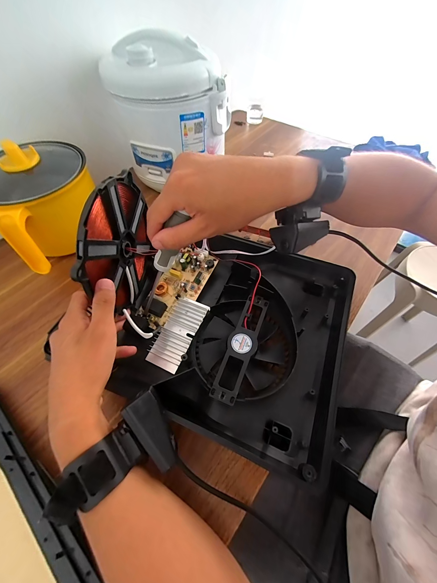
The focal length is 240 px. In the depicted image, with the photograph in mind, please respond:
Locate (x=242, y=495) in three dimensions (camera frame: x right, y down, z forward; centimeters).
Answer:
(2.5, 21.6, 25.0)

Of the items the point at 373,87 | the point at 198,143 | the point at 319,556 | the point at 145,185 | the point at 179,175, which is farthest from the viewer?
the point at 373,87

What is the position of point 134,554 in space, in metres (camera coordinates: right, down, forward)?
(-0.061, 0.190, 0.171)

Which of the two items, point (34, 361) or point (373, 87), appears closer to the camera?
point (34, 361)

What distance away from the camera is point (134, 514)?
0.185 m

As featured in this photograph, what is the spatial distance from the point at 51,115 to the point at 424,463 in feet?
2.812

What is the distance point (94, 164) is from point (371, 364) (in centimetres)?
77.2

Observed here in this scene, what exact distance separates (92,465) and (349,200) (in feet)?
1.188

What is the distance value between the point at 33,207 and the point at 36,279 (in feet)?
0.419

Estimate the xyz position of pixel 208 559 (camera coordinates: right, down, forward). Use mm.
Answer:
(-8, 214, 189)

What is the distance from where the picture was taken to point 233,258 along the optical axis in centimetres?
37.4

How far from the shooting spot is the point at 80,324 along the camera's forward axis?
23.8 centimetres

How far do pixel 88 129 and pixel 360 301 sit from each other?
0.669 m

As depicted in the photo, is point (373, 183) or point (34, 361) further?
point (34, 361)

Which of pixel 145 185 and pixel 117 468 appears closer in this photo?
pixel 117 468

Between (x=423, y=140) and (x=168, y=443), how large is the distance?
4.453 feet

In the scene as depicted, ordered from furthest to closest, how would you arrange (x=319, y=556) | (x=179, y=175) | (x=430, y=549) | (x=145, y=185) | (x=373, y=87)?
1. (x=373, y=87)
2. (x=145, y=185)
3. (x=319, y=556)
4. (x=430, y=549)
5. (x=179, y=175)

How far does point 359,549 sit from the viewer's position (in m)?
0.305

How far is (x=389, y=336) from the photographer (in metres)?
1.249

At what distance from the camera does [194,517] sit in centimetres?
21.3

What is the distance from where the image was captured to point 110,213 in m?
0.258

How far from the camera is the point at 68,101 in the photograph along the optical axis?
0.499 metres

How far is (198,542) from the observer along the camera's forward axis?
194mm
